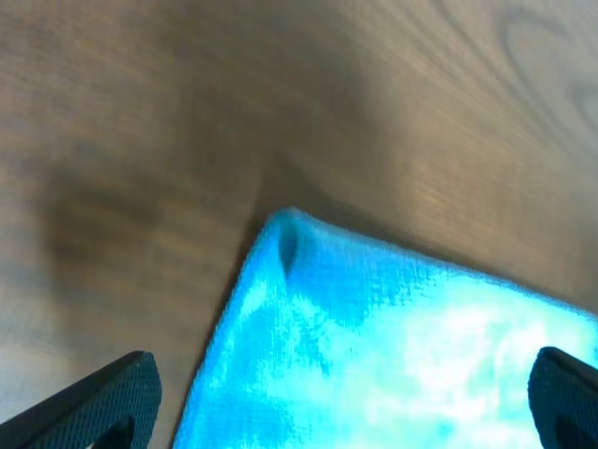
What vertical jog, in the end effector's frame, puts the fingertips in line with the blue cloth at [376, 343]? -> You'd move 2.6 inches down.
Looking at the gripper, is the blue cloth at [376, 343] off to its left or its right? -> Pretty sure it's right.
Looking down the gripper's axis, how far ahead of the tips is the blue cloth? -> The blue cloth is 3.2 inches ahead.
